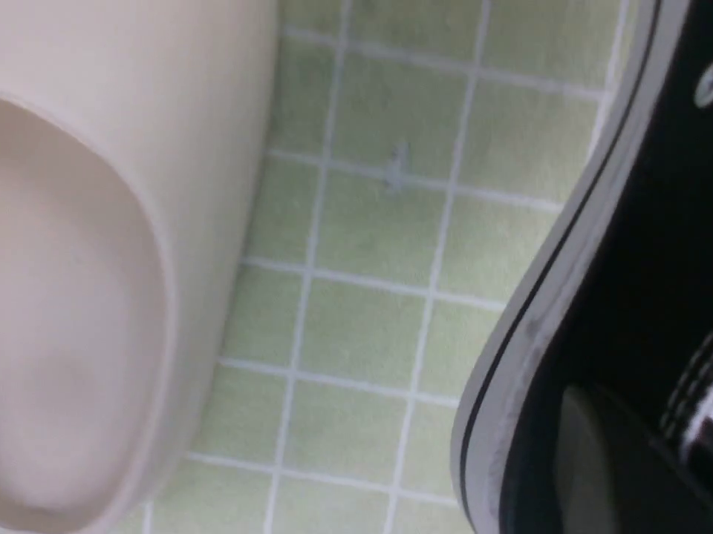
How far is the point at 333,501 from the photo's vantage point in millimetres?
278

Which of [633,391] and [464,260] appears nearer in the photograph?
[633,391]

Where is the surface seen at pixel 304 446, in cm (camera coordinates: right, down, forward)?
(-2.1, 7.3, 27.3)

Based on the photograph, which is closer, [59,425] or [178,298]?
[178,298]

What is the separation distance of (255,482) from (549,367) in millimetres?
191

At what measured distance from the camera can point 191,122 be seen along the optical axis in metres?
0.19

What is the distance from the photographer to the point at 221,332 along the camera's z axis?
0.26 metres

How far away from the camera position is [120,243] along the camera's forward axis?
0.24 metres

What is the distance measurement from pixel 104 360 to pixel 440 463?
140mm

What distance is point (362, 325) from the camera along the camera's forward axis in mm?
266

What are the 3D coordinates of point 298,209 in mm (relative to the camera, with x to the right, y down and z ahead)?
(-22, -22, 255)

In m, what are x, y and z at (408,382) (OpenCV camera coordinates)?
(0.021, 0.047, 0.271)

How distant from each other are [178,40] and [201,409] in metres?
0.14

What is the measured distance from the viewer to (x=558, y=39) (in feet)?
0.82

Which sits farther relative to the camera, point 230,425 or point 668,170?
point 230,425

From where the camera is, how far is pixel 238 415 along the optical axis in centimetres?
26.9

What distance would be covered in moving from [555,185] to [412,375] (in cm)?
9.3

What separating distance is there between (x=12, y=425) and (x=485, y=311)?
0.613ft

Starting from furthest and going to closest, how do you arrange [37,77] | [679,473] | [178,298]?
[178,298] → [37,77] → [679,473]

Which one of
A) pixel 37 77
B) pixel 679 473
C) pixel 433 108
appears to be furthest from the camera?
pixel 433 108

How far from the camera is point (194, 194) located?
0.20m

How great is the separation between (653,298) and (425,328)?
17.0 centimetres

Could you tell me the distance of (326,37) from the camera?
242 millimetres
